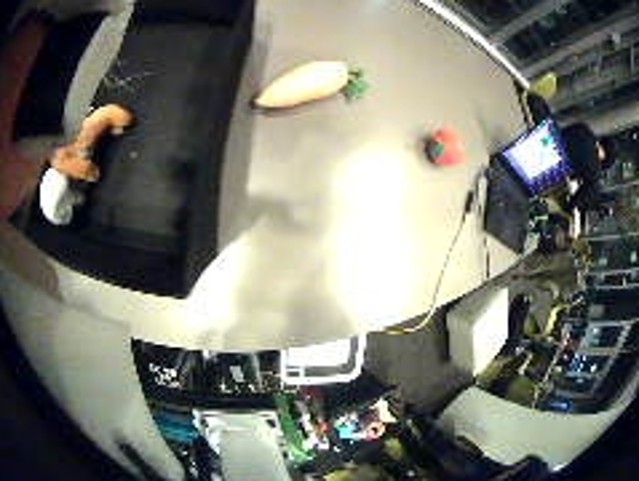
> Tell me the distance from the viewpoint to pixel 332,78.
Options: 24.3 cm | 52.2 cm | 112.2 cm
24.3 cm
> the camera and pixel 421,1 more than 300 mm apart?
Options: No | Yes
Yes
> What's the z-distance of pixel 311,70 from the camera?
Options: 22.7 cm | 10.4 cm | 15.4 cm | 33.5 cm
22.7 cm
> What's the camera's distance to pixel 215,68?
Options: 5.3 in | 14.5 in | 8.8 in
8.8 in
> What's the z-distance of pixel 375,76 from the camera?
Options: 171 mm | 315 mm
315 mm
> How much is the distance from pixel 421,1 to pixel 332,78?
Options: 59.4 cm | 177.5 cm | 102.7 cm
177.5 cm
